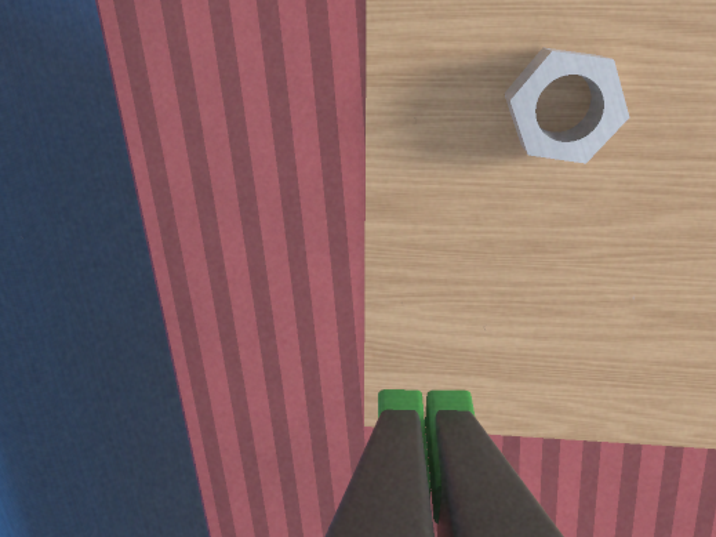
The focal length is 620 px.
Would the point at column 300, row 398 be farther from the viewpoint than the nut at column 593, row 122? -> Yep
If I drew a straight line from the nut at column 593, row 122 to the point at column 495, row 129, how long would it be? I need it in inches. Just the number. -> 1.3
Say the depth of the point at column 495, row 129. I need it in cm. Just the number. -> 21.3
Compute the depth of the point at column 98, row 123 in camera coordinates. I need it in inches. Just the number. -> 20.8
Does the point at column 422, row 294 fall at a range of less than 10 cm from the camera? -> Nope
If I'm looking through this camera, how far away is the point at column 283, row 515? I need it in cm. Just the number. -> 29.2
